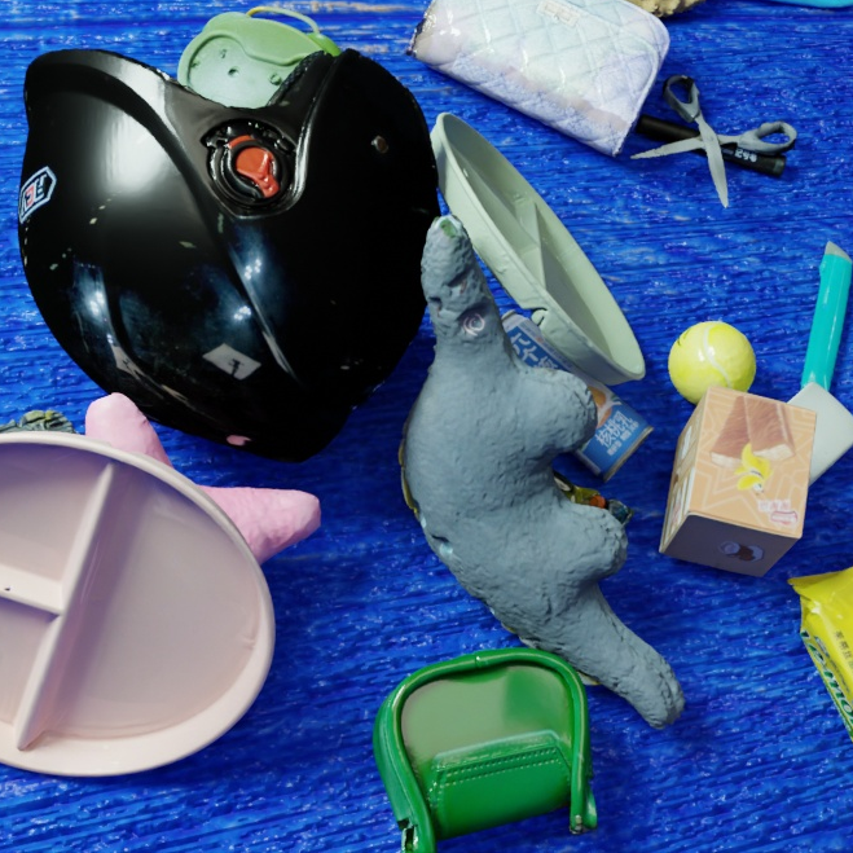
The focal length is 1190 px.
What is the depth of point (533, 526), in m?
0.719
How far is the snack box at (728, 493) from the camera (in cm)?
81.6
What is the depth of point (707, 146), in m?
0.984
